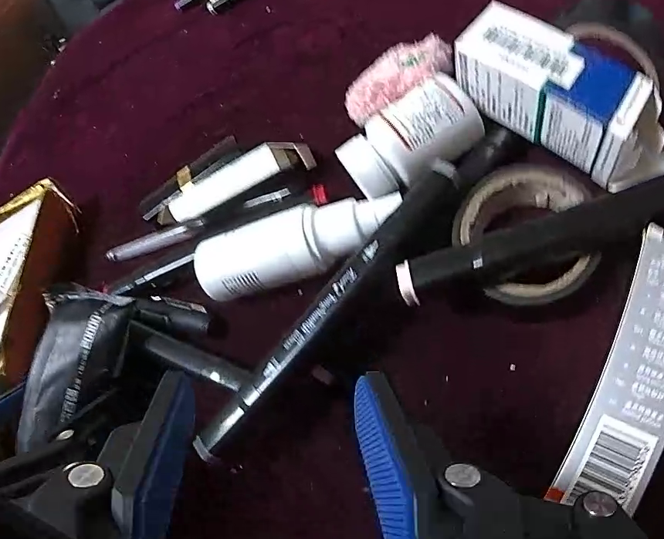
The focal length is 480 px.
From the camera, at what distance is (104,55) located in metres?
0.484

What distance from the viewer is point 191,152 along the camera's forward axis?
29.2 centimetres

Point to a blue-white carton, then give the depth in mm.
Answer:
(558, 91), 139 mm

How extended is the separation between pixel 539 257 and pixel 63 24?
1706mm

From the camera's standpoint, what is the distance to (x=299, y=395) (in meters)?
0.182

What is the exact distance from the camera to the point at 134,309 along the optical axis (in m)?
0.223

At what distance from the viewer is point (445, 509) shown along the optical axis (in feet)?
0.246

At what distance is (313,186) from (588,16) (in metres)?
0.147

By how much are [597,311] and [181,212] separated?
191 mm

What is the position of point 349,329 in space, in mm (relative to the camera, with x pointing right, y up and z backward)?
(7, -23, -185)

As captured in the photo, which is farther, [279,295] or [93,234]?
[93,234]

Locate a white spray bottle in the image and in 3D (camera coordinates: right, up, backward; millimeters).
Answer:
(288,245), at (-17, 9, -183)

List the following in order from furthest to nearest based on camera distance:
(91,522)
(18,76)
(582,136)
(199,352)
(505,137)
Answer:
(18,76), (199,352), (505,137), (582,136), (91,522)

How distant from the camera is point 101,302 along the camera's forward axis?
0.713 ft

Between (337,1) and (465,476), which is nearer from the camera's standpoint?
(465,476)

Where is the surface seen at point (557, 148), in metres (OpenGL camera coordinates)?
(0.084, 0.044, -0.158)

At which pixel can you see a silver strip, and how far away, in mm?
[651, 353], 109 mm

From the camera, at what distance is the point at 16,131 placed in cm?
53.2

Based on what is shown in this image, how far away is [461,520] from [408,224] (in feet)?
0.364

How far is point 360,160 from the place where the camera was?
0.186m

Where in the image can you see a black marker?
(342, 284)

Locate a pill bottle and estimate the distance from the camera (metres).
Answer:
(419, 129), 0.173 metres

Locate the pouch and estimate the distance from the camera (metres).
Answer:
(72, 361), 0.194 metres
